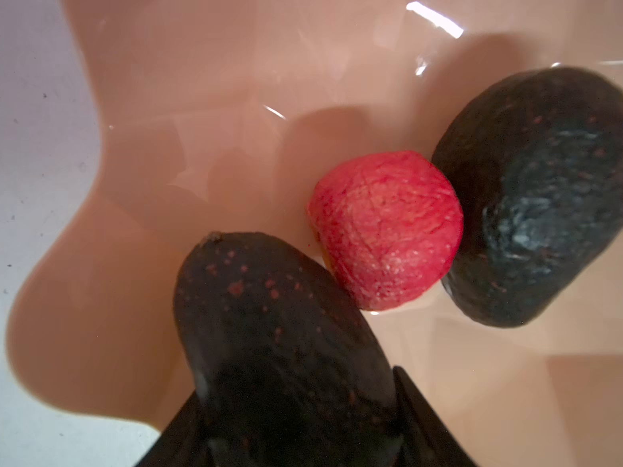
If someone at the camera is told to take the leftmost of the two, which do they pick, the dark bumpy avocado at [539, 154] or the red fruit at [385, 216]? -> the red fruit
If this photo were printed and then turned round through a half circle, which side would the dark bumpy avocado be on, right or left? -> left
